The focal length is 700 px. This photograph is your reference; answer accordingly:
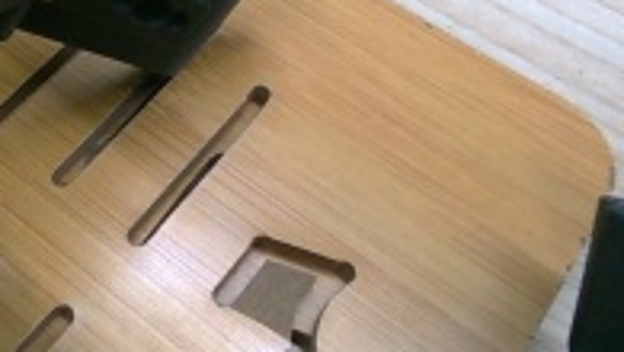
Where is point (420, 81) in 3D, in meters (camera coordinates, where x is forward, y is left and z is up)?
(0.120, -0.017, 0.016)

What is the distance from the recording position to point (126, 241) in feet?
0.324

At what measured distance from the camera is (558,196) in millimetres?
113

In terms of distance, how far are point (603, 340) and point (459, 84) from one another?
0.048m

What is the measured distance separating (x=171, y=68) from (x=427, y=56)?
4.4 centimetres

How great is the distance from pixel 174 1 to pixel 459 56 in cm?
5.3

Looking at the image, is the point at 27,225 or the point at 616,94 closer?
the point at 27,225

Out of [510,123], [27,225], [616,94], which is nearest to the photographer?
[27,225]

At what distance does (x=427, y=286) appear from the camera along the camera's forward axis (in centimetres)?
10.5

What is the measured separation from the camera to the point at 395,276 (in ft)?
0.342

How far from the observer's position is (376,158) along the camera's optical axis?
0.112 metres

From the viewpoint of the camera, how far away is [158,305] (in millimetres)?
96

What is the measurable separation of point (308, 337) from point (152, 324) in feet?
0.072

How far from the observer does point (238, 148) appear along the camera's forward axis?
0.357ft

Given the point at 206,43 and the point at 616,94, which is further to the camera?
the point at 616,94

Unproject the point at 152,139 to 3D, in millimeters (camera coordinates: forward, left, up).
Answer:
(107, 25, 6)

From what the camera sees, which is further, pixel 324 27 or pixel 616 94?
pixel 616 94

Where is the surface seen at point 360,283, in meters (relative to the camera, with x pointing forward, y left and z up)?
(0.103, -0.006, -0.015)

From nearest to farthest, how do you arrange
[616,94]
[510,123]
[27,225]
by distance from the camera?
[27,225], [510,123], [616,94]

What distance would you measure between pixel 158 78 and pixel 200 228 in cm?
2.7

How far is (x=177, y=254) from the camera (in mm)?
100

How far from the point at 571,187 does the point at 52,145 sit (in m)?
0.079

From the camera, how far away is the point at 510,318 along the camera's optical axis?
103mm
